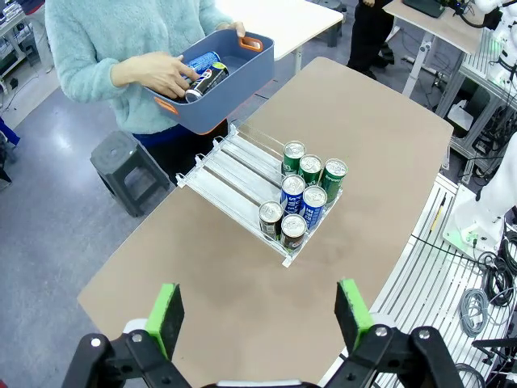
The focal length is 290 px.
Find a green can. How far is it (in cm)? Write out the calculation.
Pixel: (334, 171)
Endpoints: (321, 176), (340, 184)
Apparent span = sqrt((340 - 321)**2 + (184 - 176)**2) = 21 px
Physical span ~ 4.6 cm
Depth = focal length * physical span / apparent span = 290 * 4.6 / 21 = 63.5 cm
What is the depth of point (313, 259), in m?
0.683
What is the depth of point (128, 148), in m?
1.485
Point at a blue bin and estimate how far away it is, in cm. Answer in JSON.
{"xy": [250, 64], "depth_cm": 63.4}
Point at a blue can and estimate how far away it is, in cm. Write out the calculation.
Pixel: (315, 196)
Endpoints: (301, 206), (323, 209)
Apparent span = sqrt((323 - 301)**2 + (209 - 206)**2) = 22 px
Physical span ~ 4.6 cm
Depth = focal length * physical span / apparent span = 290 * 4.6 / 22 = 60.6 cm
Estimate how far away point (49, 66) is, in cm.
259.2
